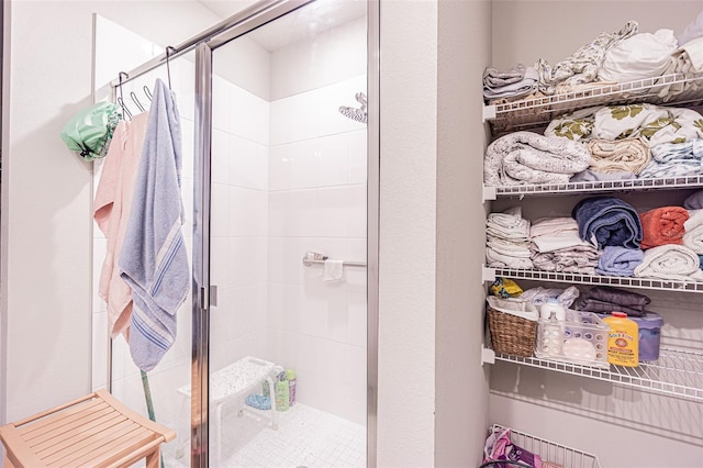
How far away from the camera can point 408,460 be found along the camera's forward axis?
711 millimetres

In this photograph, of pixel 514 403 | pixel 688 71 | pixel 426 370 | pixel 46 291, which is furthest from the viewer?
pixel 514 403

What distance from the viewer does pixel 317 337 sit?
1.13 m

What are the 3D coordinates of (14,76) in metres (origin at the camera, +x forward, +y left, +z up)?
(1.05, 1.12, 0.52)

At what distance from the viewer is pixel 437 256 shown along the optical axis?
2.24 feet

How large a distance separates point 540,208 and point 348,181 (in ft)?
2.78

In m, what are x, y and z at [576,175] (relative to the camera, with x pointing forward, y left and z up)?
(1.08, -0.77, 0.20)

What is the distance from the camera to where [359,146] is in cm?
91

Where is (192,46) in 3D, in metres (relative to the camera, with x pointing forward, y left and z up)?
(1.12, 0.56, 0.66)

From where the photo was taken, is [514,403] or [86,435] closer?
[86,435]

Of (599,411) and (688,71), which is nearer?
(688,71)

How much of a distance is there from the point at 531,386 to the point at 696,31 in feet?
4.43

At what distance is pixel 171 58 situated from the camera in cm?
116

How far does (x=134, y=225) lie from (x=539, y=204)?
1.47 metres

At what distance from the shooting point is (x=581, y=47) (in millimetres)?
1176

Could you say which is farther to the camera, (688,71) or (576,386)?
(576,386)

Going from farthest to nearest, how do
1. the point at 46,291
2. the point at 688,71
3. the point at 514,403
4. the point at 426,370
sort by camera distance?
the point at 514,403
the point at 46,291
the point at 688,71
the point at 426,370

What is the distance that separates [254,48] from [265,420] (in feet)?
4.27

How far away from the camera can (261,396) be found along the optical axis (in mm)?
1119

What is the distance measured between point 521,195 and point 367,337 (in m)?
0.83

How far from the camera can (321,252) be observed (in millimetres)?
1112

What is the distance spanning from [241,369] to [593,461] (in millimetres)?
1407

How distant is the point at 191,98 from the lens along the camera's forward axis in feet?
3.95
